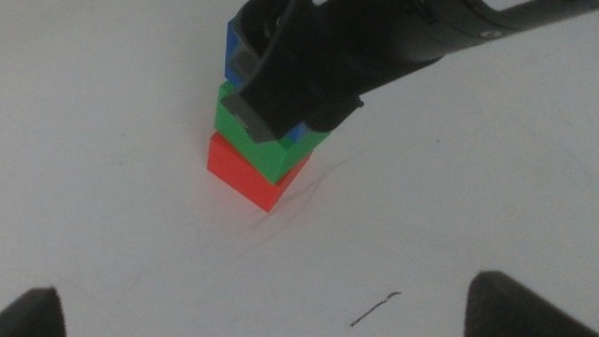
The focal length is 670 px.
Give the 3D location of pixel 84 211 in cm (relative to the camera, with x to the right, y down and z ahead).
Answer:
(-13.8, 2.7, 41.9)

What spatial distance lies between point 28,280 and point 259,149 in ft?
0.548

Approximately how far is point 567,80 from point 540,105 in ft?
0.110

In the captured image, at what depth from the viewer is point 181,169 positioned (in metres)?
0.442

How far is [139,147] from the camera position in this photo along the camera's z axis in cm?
44.4

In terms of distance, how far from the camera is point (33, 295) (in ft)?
0.370

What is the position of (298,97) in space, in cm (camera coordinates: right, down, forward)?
(-0.1, -2.5, 23.9)

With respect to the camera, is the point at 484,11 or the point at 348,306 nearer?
the point at 484,11

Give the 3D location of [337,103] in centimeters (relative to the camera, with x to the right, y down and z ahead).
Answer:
(1.4, -2.4, 24.6)

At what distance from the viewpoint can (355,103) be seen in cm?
25.3

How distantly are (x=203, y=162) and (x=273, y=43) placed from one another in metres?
0.228

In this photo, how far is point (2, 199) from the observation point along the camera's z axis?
41.3 cm

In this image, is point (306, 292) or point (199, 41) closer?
point (306, 292)

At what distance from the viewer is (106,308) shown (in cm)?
39.7

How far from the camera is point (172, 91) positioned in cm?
46.8

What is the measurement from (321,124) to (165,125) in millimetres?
225

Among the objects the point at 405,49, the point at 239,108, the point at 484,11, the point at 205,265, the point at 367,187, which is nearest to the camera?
the point at 484,11

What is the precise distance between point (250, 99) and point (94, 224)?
0.731 ft

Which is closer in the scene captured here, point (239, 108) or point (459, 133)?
point (239, 108)

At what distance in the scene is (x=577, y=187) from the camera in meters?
0.480

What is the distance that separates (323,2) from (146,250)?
0.253 meters

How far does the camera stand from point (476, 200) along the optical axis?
0.464m

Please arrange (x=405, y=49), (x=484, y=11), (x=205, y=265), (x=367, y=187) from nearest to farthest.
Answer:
(x=484, y=11) < (x=405, y=49) < (x=205, y=265) < (x=367, y=187)
